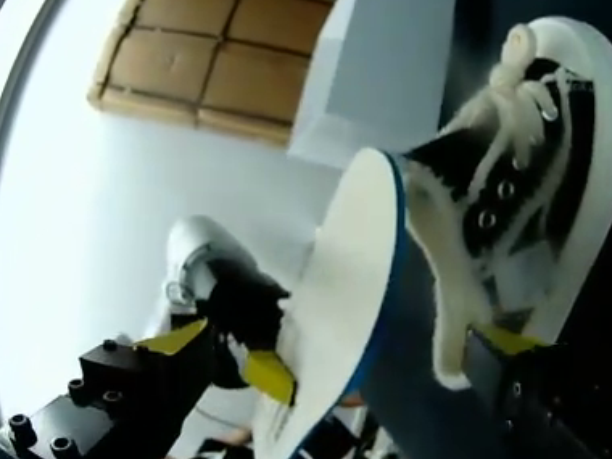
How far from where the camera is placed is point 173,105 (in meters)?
1.381

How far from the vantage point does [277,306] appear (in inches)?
11.77

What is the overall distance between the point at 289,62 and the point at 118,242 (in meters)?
1.169

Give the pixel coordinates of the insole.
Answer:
[350,281]

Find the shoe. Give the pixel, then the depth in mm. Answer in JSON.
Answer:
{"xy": [535, 184], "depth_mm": 142}

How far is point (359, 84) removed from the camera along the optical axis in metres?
0.356

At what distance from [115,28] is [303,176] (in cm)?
126.4

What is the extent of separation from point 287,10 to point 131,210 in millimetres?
1219

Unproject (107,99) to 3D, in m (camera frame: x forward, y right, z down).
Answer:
(1.339, -0.963, -0.593)

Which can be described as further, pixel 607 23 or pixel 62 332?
pixel 62 332

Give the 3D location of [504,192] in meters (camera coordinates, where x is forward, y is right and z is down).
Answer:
(0.144, 0.095, -0.017)

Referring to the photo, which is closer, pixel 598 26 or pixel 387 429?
pixel 598 26

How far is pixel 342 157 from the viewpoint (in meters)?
0.590

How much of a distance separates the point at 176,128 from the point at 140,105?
21.3cm

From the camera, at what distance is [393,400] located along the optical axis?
347 millimetres

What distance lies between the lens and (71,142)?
4.651 feet

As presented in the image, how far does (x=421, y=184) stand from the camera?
0.504 feet

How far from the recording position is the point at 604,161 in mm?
125

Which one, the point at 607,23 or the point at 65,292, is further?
the point at 65,292
